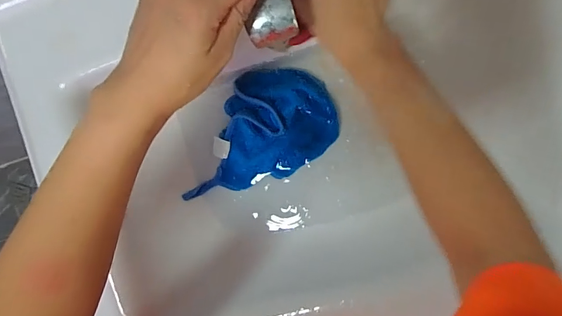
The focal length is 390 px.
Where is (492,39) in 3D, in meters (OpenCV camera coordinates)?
(0.227, -0.126, 0.416)

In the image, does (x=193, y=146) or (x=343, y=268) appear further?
(x=193, y=146)

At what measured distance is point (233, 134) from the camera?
49.2cm

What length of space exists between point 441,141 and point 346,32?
0.124 metres

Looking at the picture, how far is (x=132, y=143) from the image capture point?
0.258 m

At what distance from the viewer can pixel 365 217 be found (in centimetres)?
47.6

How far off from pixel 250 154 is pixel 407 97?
226mm

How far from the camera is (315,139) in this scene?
0.499 meters

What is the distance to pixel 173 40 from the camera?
9.41 inches

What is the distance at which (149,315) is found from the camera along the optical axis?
17.22 inches

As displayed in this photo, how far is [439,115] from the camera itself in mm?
331

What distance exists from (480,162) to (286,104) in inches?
9.39

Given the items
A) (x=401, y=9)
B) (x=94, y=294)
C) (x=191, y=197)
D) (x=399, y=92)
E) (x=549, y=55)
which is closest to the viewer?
(x=94, y=294)

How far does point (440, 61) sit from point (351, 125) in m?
0.129

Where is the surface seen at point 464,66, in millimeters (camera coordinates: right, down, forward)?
(210, -104, 444)

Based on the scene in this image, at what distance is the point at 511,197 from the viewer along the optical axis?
303 mm

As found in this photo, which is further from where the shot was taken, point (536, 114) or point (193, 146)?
point (193, 146)

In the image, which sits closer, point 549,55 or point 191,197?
point 549,55

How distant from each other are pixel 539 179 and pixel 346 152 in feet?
0.709

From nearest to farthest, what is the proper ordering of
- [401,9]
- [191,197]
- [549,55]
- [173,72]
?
[173,72] < [549,55] < [401,9] < [191,197]

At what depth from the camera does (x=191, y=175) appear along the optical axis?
514mm

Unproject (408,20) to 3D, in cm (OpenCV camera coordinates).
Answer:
(15.0, -16.2, 46.1)

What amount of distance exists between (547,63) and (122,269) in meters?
0.504
